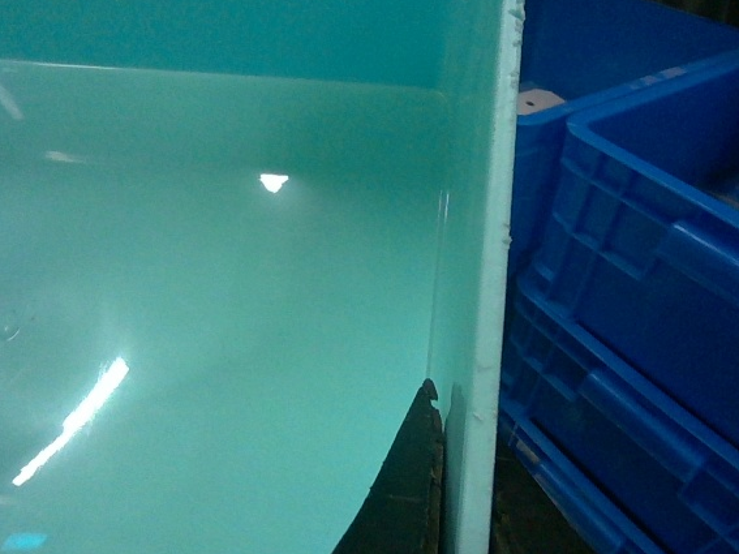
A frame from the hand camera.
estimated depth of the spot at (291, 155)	19.4 centimeters
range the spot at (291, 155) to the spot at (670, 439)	36.7 centimeters
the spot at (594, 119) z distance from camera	39.2 centimeters
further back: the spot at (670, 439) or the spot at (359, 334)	the spot at (670, 439)
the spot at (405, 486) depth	7.1 centimeters
